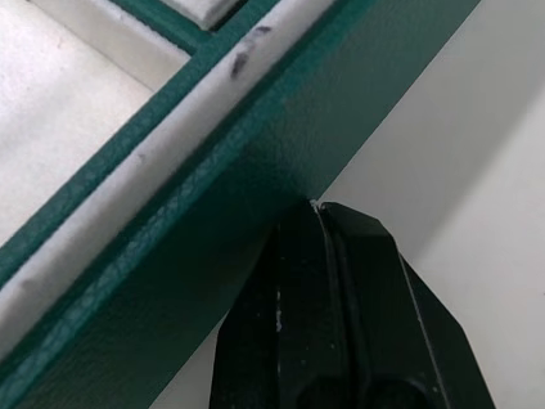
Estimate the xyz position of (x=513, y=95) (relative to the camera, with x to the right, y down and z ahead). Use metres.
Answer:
(0.054, -0.024, 0.111)

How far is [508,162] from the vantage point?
0.11m

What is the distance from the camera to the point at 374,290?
0.07 meters

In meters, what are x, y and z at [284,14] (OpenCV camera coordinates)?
(0.001, -0.023, 0.060)

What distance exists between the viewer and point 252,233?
0.279ft

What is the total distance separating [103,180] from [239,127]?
0.058ft

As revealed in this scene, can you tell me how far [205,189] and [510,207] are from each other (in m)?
0.07

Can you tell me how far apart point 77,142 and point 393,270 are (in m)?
0.08

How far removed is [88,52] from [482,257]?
0.332 feet

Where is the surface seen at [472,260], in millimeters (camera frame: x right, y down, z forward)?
(41, 11, 103)

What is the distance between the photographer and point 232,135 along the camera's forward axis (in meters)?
0.06

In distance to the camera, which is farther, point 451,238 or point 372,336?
point 451,238

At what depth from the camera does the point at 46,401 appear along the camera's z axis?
0.07 meters

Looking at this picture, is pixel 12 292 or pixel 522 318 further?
pixel 522 318

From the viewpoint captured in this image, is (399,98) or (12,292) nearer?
(12,292)

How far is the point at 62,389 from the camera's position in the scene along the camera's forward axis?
6.6 centimetres

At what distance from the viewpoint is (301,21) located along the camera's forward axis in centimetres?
6.3

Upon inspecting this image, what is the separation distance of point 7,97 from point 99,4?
0.05 meters

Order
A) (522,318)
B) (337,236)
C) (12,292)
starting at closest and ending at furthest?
(12,292) < (337,236) < (522,318)

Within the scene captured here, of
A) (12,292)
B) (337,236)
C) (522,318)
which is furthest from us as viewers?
(522,318)

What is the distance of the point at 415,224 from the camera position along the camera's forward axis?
0.10m

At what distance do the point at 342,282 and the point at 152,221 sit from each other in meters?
0.03

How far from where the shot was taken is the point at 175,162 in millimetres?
60
